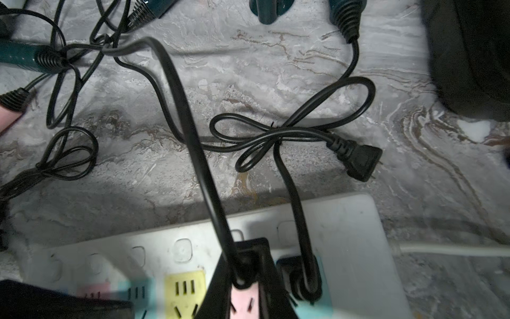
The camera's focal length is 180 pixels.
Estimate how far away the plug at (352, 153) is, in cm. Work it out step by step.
Real span ≈ 2.6 cm
Edges: (347, 173), (356, 142)
Span in pixels = √((356 - 347)² + (173 - 142)²) = 32 px
Depth = focal length × real span / span in pixels = 180 × 2.6 / 32 = 14.6 cm
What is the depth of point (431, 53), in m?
0.164
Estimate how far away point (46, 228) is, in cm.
20.5
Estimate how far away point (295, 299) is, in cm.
11.5
